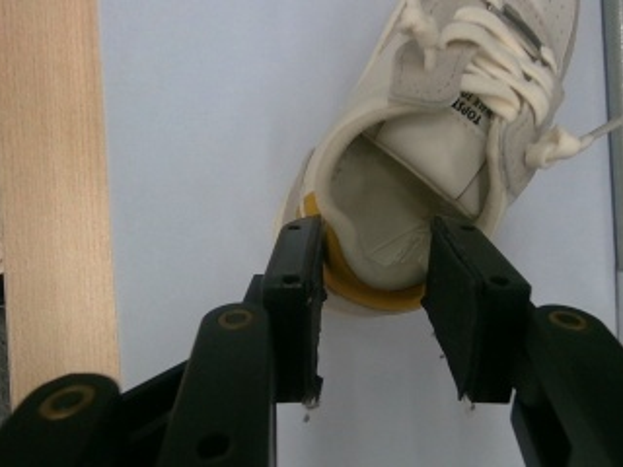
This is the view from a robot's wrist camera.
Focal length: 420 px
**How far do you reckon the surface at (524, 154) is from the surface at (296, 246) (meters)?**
0.073

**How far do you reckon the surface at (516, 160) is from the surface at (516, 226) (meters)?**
0.079

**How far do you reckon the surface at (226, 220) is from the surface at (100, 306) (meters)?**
0.063

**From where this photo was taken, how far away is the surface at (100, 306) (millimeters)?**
175

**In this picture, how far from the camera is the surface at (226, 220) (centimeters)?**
16.5

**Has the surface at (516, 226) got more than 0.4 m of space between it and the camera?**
No

